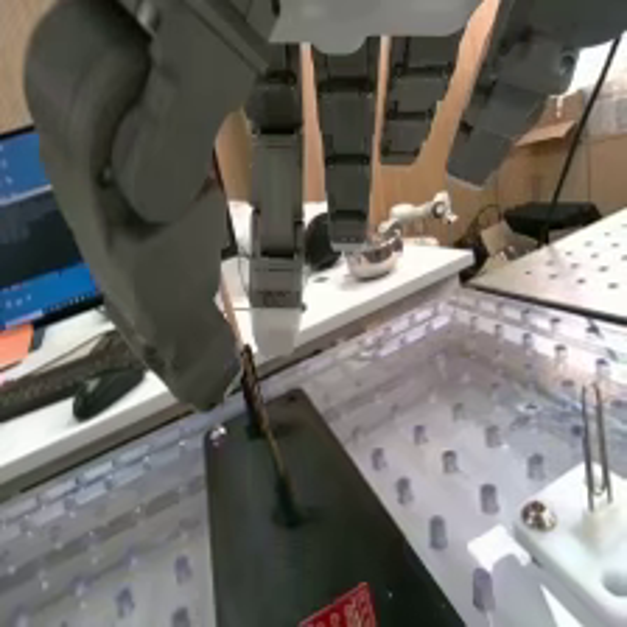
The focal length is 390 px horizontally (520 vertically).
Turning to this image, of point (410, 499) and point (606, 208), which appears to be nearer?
point (410, 499)

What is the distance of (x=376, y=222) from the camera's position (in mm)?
2771

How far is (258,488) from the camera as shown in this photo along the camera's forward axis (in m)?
0.185

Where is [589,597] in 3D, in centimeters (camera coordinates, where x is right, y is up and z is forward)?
(7.6, -6.0, 10.7)

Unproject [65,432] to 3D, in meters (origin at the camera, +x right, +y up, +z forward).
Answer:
(-0.354, -0.128, 0.535)

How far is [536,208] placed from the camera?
228.0cm

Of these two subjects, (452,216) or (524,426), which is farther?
(452,216)

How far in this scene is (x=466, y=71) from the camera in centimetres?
288.6

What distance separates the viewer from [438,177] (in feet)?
9.550

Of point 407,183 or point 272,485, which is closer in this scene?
point 272,485

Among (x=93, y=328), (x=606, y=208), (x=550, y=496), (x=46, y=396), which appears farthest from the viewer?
(x=606, y=208)

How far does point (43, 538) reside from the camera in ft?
0.717

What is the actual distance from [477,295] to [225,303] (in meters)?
0.223

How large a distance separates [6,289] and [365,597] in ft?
3.310

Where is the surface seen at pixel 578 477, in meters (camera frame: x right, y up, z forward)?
(0.095, -0.045, 0.138)

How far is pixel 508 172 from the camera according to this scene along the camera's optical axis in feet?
9.743

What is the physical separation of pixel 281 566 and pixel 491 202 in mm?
3359

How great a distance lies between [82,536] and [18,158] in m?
0.875

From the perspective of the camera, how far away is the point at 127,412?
54.5 centimetres

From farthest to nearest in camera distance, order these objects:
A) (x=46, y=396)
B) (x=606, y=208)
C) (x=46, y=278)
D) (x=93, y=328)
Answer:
1. (x=606, y=208)
2. (x=93, y=328)
3. (x=46, y=278)
4. (x=46, y=396)

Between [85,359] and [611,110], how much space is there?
275.6 cm

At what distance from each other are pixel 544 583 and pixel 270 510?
0.343 ft

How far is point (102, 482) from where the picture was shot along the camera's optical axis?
0.253 meters
